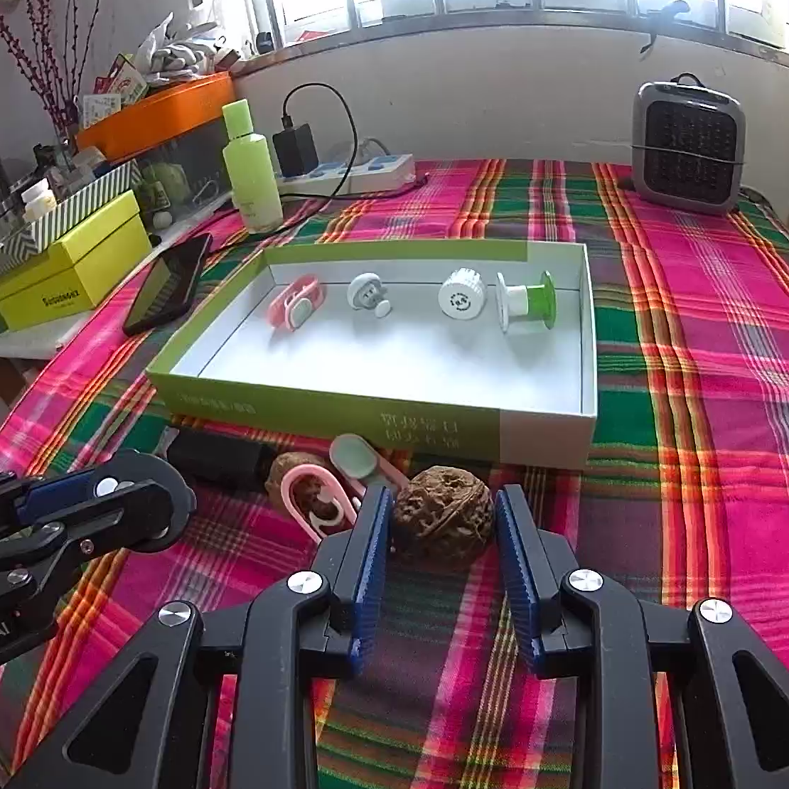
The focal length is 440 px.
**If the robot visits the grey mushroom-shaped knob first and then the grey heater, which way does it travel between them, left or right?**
right

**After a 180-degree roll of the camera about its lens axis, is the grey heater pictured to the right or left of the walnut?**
left

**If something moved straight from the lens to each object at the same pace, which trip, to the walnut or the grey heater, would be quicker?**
the walnut

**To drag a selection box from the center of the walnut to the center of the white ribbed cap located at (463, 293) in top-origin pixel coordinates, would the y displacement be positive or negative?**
negative

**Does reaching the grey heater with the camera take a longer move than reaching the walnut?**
yes

